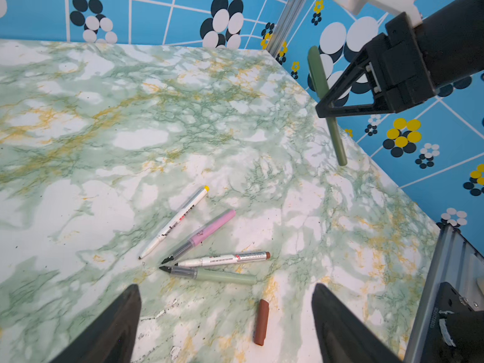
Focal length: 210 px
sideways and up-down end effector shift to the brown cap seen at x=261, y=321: right by 4.5 cm and down by 16.4 cm
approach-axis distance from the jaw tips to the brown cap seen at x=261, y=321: 8.4 cm
